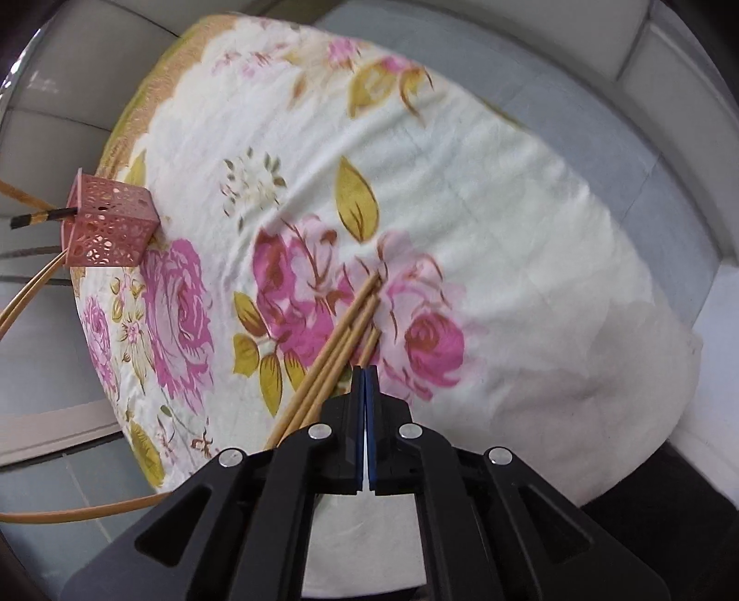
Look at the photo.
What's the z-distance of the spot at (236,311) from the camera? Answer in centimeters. 18.7 cm.
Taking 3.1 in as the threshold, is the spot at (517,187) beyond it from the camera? Yes.
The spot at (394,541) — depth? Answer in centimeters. 15.3 cm.
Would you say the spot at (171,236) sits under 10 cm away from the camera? No.
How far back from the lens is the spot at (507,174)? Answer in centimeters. 11.9 cm.
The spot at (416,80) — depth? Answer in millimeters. 130 mm.
